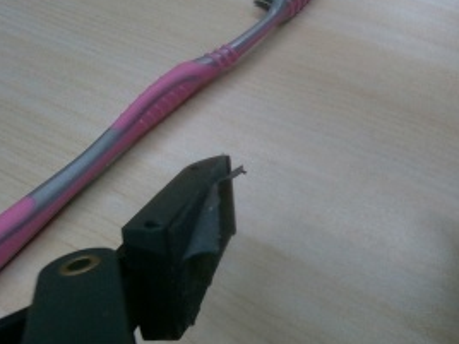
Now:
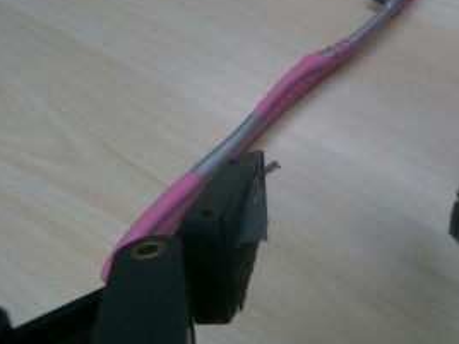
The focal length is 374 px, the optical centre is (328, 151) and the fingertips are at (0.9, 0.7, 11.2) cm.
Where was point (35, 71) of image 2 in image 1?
out of view
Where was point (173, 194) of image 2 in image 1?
[1, 224]
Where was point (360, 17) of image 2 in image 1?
[245, 26]
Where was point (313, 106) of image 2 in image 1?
[189, 119]
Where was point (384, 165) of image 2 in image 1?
[266, 178]
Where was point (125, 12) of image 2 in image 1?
out of view
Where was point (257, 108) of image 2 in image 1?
[117, 121]
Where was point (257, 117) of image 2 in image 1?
[117, 131]
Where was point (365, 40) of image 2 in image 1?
[248, 47]
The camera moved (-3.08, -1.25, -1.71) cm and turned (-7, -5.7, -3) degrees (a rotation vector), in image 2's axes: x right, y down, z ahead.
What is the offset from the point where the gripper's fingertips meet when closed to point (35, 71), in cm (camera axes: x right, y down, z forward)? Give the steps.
Match in image 1: out of view, so can't triangulate
Depth ≈ 17.8 cm
Right of the camera ≈ -14.1 cm
Down from the camera ≈ -3.9 cm
Offset = (right, down, depth) − fingertips = (-14.1, -3.9, 17.8) − (0.9, 0.7, 11.2) = (-15.0, -4.6, 6.6) cm
Between the fingers? no
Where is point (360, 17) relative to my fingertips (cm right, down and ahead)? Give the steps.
Match in image 1: (245, 26)
Lens distortion: small
Corrected for the turn = (245, 26) rotated by (7, 5.7, 3) degrees = (288, -28)
Shift in x = 288 − 360 = -72 px
Pixels from centre = 288 − 328 = -40 px
Depth = (focal length × move right − pixels from centre × move ahead) ÷ shift = (374 × (-3.08) − (-40) × (-1.71)) ÷ (-72) = (-1151.92 − 68.4) ÷ (-72) = -1220.32 ÷ (-72) = 16.9 cm
Right of the camera = (x − centre x) × depth ÷ focal length = (360 − 328) × 16.9 ÷ 374 = 1.4 cm
Down from the camera = (y − centre y) × depth ÷ focal length = (17 − 151) × 16.9 ÷ 374 = -6.1 cm
Offset = (right, down, depth) − fingertips = (1.4, -6.1, 16.9) − (0.9, 0.7, 11.2) = (0.5, -6.8, 5.7) cm
Between the fingers? no
